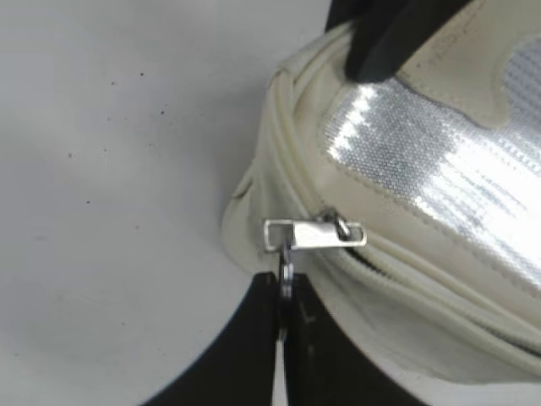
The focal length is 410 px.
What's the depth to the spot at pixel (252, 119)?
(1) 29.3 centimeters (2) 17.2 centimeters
(1) 29.3 centimeters
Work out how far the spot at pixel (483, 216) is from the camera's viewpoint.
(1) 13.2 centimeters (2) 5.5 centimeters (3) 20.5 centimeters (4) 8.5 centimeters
(1) 13.2 centimeters
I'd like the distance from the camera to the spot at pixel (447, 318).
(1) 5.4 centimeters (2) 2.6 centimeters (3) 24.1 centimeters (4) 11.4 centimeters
(4) 11.4 centimeters
